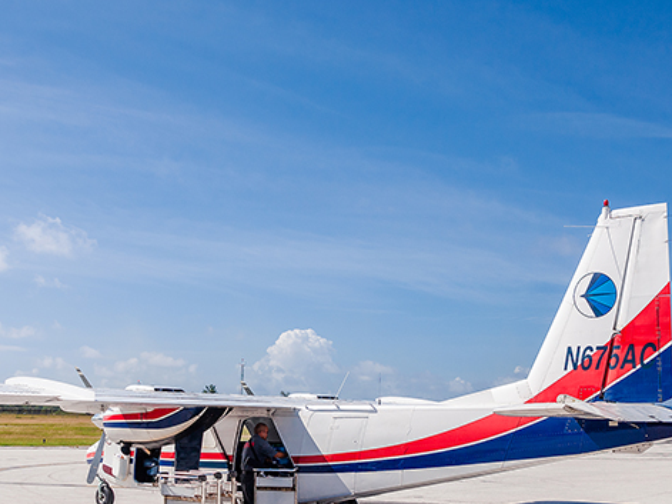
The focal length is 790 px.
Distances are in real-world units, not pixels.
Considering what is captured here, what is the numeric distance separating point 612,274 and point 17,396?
9.87 m

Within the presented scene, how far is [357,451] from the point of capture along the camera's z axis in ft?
50.3

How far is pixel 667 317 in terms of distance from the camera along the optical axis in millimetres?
13383

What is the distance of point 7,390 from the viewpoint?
448 inches

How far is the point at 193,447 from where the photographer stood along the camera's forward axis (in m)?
16.4

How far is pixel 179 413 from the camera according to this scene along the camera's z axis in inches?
611

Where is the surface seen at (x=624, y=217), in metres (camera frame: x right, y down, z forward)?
(4.84, -0.55, 13.86)

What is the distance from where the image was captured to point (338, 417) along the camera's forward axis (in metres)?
15.6

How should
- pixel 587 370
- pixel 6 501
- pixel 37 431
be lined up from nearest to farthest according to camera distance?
1. pixel 587 370
2. pixel 6 501
3. pixel 37 431

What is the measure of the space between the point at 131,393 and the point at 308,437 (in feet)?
12.4

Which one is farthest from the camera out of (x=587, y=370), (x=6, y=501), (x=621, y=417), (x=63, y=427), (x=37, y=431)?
(x=63, y=427)

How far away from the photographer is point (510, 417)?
14235 mm

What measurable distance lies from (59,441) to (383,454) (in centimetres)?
4152

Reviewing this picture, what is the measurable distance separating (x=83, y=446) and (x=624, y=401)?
41.6m

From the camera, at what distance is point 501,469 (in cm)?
1427

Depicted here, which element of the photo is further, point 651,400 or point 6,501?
point 6,501

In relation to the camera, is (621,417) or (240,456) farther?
(240,456)

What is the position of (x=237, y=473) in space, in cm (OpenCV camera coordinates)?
(-200, 449, 1575)

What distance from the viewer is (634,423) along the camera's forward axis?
11600mm

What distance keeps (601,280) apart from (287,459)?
6741 mm

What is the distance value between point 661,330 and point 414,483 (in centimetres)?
512

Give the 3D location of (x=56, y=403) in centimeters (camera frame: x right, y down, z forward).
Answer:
(-449, 243, 1231)
